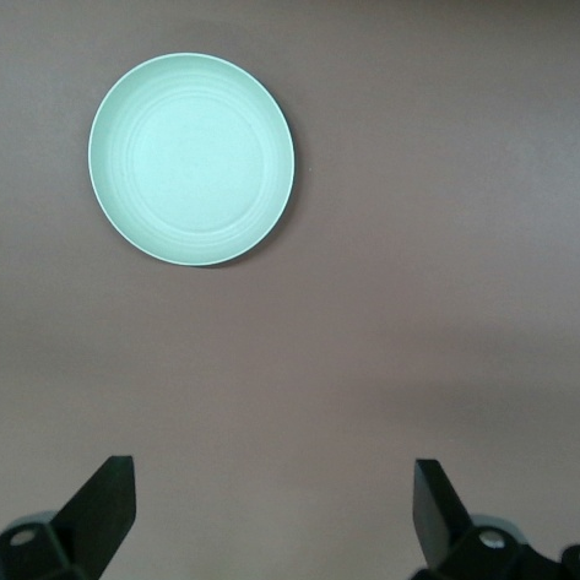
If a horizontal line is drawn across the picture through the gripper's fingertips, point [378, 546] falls below it.
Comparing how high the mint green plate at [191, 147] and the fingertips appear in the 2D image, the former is higher.
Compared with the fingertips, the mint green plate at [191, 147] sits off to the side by 12 cm to the left.
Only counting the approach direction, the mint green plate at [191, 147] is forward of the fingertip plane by 39 cm.
